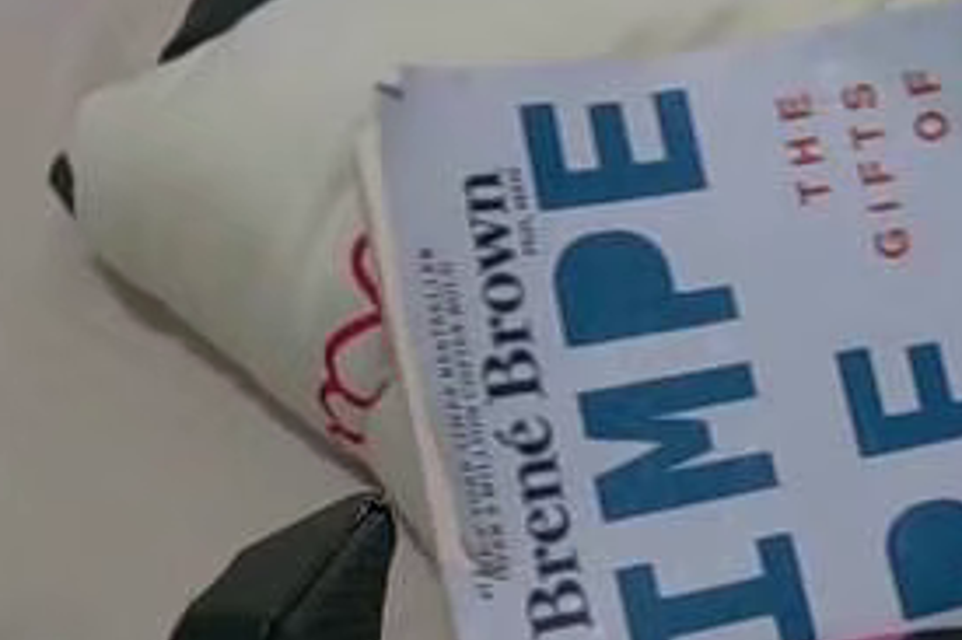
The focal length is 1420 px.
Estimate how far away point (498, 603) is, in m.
0.297
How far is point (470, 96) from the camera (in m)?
0.310
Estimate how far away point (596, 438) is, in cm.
30.7
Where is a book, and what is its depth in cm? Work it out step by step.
Location: (844, 333)
Edge pixels: (782, 39), (888, 635)
Apparent size = √((888 − 782)² + (635 − 39)²) = 605 px
Real size ≈ 13.8 cm
Depth = focal length × real size ÷ apparent size = 1420 × 13.8 ÷ 605 = 32.4 cm
